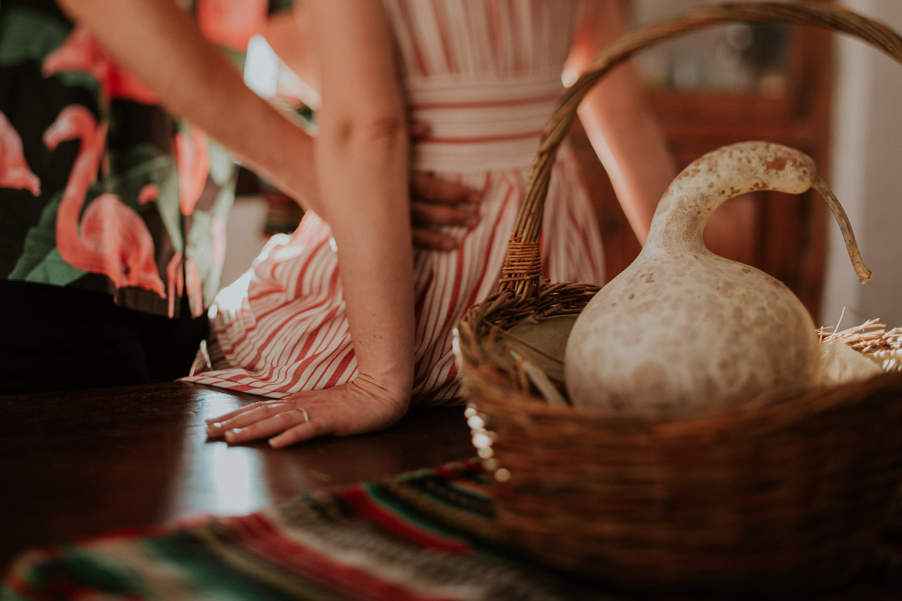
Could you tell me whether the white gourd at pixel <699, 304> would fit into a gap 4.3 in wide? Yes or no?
No.
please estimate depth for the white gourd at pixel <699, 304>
About 811 mm.
